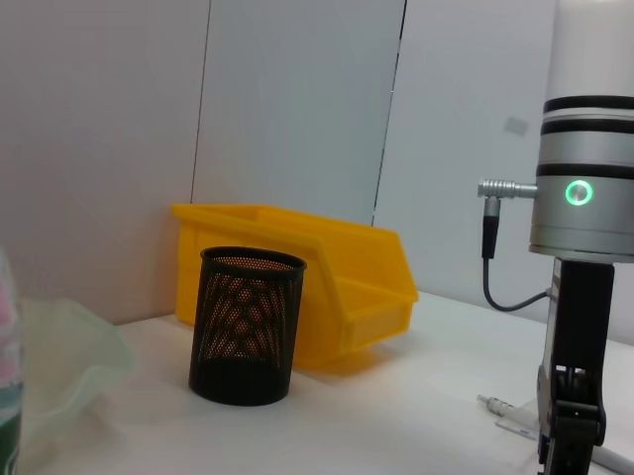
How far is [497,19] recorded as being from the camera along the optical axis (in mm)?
860

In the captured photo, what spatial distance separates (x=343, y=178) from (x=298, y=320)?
39.8 centimetres

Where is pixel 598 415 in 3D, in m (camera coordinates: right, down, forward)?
(0.140, 0.085, 0.295)

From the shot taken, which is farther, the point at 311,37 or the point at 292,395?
the point at 311,37

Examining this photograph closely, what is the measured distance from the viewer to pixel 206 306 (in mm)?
447

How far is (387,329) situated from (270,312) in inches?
6.38

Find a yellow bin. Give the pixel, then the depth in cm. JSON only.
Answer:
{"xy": [346, 267], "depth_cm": 63.6}

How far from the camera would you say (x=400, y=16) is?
3.031 ft

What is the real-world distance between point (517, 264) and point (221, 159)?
17.92 inches

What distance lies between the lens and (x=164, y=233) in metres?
0.620

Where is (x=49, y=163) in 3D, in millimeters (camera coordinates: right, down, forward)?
(-216, -63, 503)

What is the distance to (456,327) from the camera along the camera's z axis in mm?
749

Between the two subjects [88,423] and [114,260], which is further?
[114,260]

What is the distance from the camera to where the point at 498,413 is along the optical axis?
1.604 ft

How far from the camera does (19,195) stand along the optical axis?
488 millimetres

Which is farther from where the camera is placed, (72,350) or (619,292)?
(619,292)

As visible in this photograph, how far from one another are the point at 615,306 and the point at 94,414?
674 mm

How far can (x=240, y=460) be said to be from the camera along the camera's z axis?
14.58 inches
